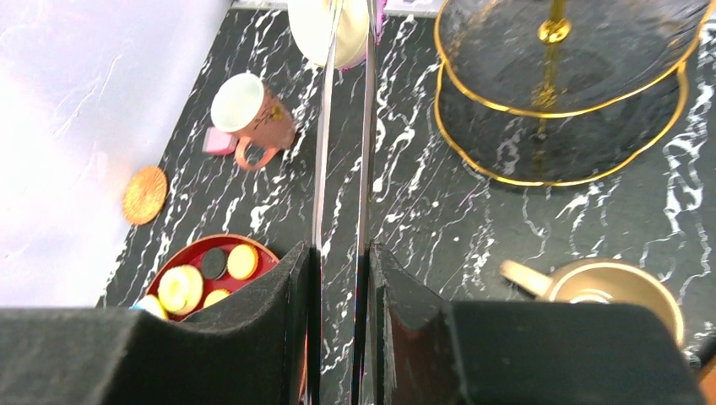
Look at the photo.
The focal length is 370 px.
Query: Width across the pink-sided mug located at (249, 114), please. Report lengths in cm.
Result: About 7.5 cm across.
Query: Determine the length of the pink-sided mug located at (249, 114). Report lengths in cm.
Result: Best guess, 11.5 cm.
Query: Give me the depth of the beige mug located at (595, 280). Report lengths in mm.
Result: Close to 295 mm.
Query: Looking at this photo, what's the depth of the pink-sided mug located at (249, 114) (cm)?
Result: Looks like 45.9 cm.
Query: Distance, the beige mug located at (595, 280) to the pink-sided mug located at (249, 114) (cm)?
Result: approx 40.8 cm
